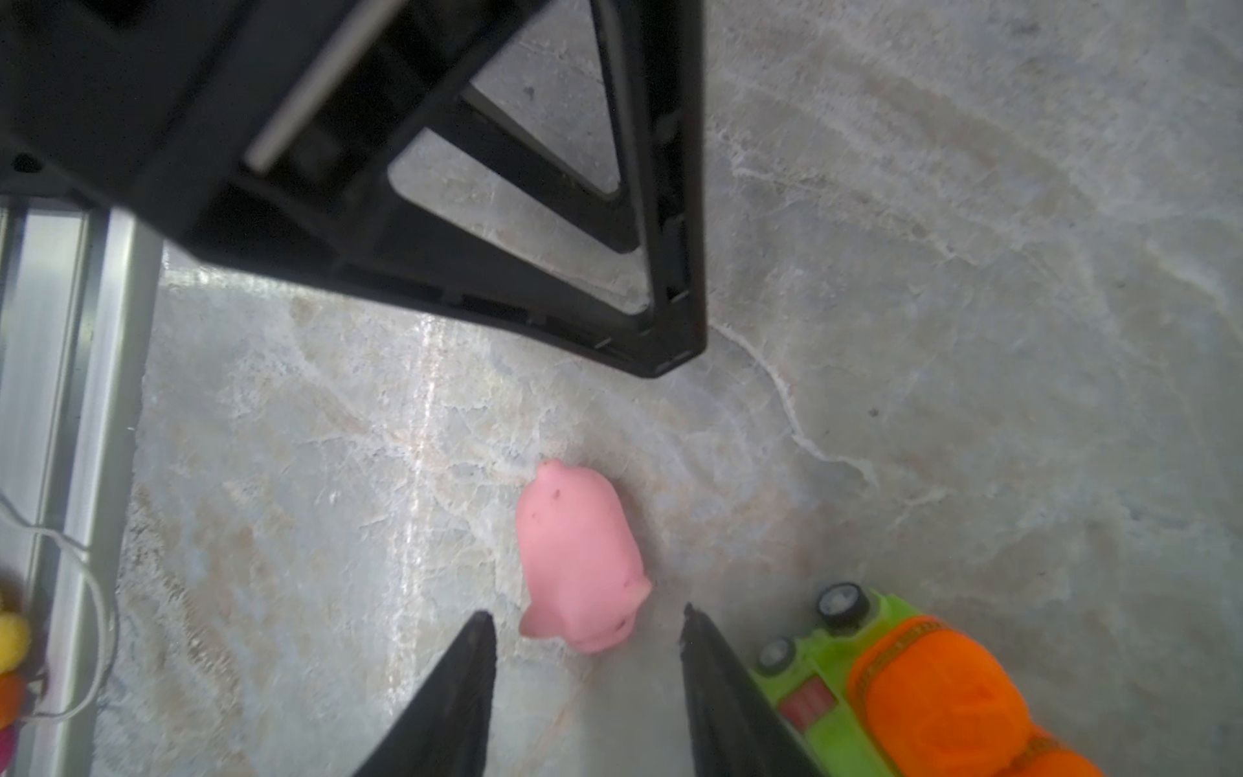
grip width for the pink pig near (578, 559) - 0.030 m
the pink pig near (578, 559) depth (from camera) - 0.106 m
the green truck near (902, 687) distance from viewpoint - 0.092 m
